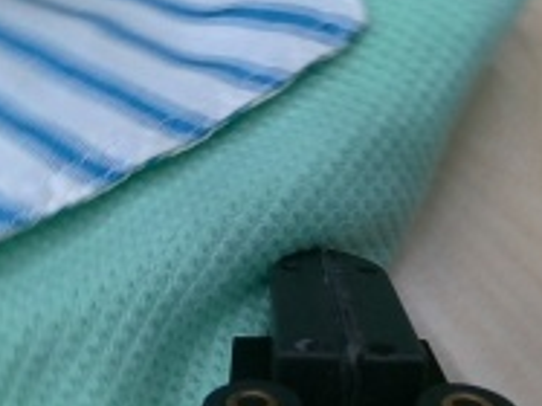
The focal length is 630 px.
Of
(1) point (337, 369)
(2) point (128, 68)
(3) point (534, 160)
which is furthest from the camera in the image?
(3) point (534, 160)

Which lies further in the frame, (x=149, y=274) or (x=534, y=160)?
(x=534, y=160)

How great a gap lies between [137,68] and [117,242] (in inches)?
1.44

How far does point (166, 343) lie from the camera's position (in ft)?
0.290

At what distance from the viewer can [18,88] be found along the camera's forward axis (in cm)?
10.8

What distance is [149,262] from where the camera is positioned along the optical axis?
0.295 feet

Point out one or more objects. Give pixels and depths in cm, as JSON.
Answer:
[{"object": "green fabric", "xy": [82, 372], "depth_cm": 8.5}]

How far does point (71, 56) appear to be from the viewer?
0.117m

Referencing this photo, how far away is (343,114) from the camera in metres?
0.115

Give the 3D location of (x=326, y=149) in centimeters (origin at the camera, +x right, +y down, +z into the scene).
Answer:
(0.9, -0.8, 10.1)

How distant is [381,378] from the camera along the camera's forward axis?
0.070 m

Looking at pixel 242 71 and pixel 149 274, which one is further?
pixel 242 71

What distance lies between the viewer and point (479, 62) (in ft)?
0.392

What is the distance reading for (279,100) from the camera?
0.342 ft

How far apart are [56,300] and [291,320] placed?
0.112 ft

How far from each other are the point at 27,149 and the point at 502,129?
100 mm

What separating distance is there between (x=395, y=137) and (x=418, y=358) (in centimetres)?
4.3

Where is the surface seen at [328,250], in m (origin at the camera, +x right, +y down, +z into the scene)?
(0.009, 0.008, 0.099)
